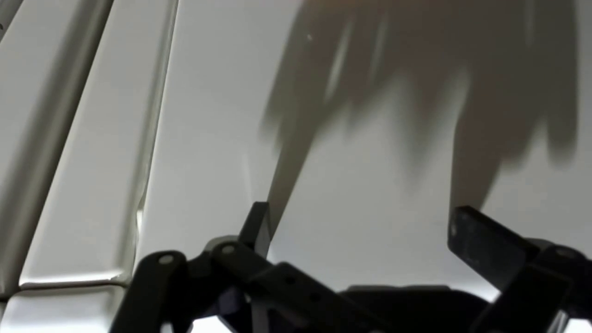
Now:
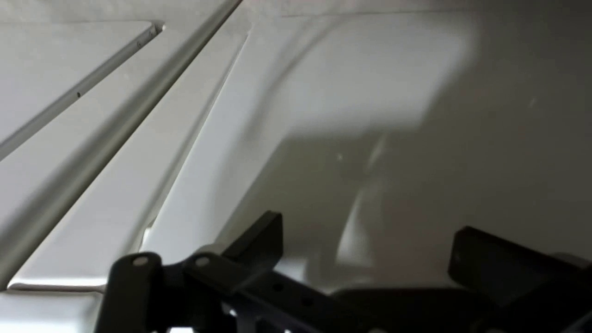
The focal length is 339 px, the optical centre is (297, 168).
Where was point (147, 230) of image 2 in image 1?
[139, 213]
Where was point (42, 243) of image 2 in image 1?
[35, 235]
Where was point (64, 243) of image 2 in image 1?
[58, 234]
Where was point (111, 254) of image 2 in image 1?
[112, 243]
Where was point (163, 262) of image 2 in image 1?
on the gripper
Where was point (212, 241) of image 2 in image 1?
[207, 220]
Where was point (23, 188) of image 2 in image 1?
out of view
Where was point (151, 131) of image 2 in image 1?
[108, 76]
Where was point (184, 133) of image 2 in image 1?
[148, 78]
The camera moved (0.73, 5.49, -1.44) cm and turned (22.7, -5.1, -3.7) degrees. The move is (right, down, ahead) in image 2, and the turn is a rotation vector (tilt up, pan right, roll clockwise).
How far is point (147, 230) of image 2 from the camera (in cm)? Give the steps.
Match in image 1: (139, 213)
Lens distortion: small
With the camera's turn undone = (139, 213) rotated by (-22.7, 5.1, 3.7) degrees = (149, 349)
Disparity in y = 349 - 230 = 119 px
Pixels from centre = 349 - 168 = 181 px
Depth = (focal length × move down - pixels from centre × move ahead) / disparity = (339 × 5.49 - 181 × (-1.44)) / 119 = (1861.11 - (-260.64)) / 119 = 2121.75 / 119 = 17.8 cm
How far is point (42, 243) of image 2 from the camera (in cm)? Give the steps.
Match in image 1: (35, 235)
Lens distortion: small
With the camera's turn undone = (35, 235) rotated by (-22.7, 5.1, 3.7) degrees = (35, 365)
Disparity in y = 365 - 243 = 122 px
Pixels from centre = 365 - 168 = 197 px
Depth = (focal length × move down - pixels from centre × move ahead) / disparity = (339 × 5.49 - 197 × (-1.44)) / 122 = (1861.11 - (-283.68)) / 122 = 2144.79 / 122 = 17.6 cm
